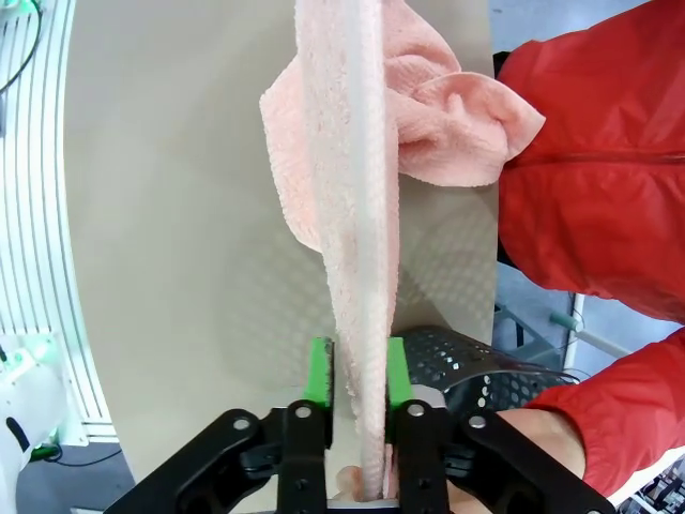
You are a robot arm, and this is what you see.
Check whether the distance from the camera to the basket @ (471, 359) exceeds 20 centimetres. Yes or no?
Yes
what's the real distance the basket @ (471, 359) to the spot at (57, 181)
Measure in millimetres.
Around 667 millimetres
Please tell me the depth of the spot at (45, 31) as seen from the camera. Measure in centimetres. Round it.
Around 45 centimetres
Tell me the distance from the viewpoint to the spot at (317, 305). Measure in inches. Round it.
Around 20 inches
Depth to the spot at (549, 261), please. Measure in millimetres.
Around 500 millimetres
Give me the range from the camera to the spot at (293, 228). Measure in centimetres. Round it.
Around 48 centimetres
